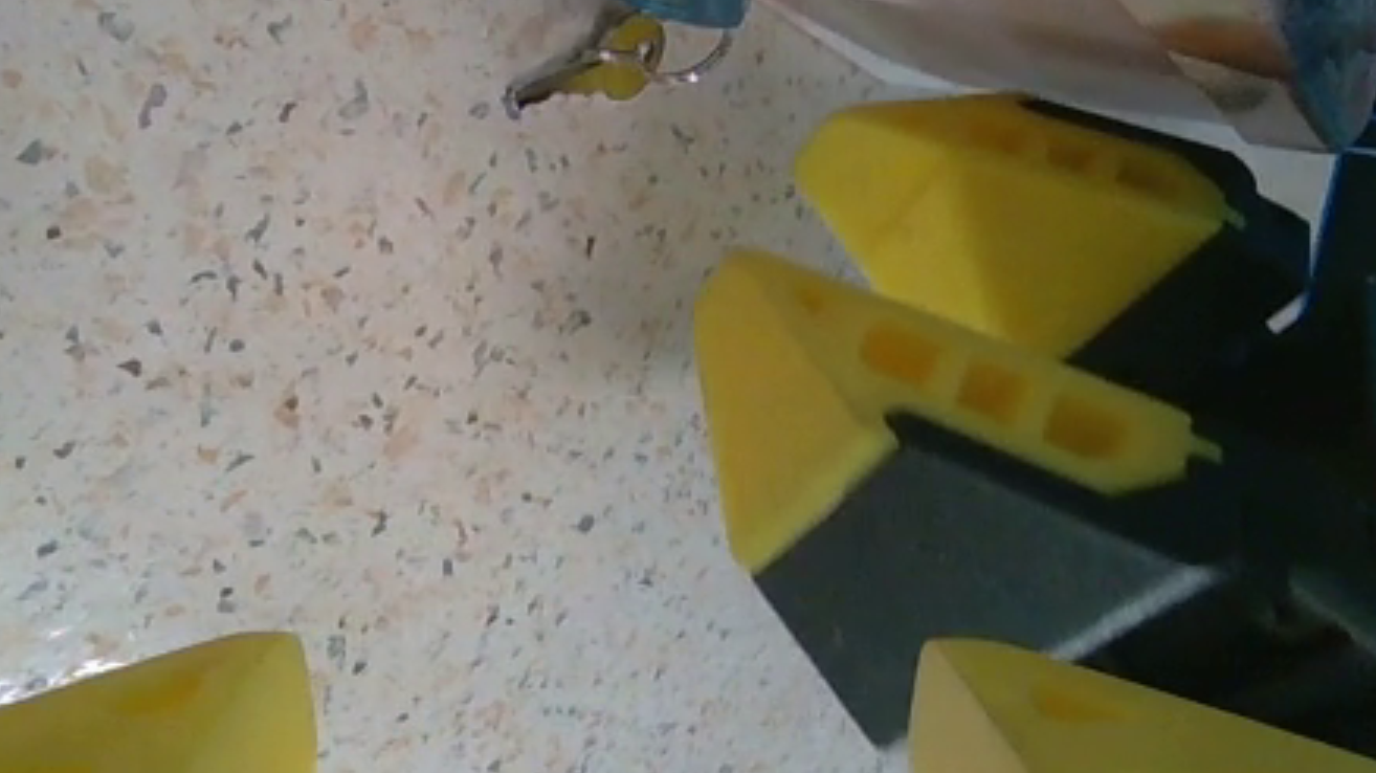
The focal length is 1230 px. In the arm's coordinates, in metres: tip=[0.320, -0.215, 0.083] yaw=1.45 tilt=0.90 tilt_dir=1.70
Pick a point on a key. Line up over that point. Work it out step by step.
Key: pixel (617, 64)
Spot straight below the gripper: (125, 445)
Gap right in the picture ≈ 0.081 m
Gap up in the picture ≈ 0.035 m
Picture right, in the arm's axes = (cos(yaw), sin(yaw)) = (cos(1.45), sin(1.45)) = (0.121, 0.993)
Picture up, in the arm's axes = (-sin(yaw), cos(yaw)) = (-0.993, 0.121)
Move = gap right × picture right + gap up × picture up = 0.081 × (0.121, 0.993) + 0.035 × (-0.993, 0.121) = (-0.025, 0.085) m
Target = tip + move = (0.320, -0.215) + (-0.025, 0.085) = (0.295, -0.130) m
Length of the move = √((-0.025)² + 0.085²) = 0.089 m
Lined up before moving (within 0.02 m)? 0.089 ≥ 0.02, so no
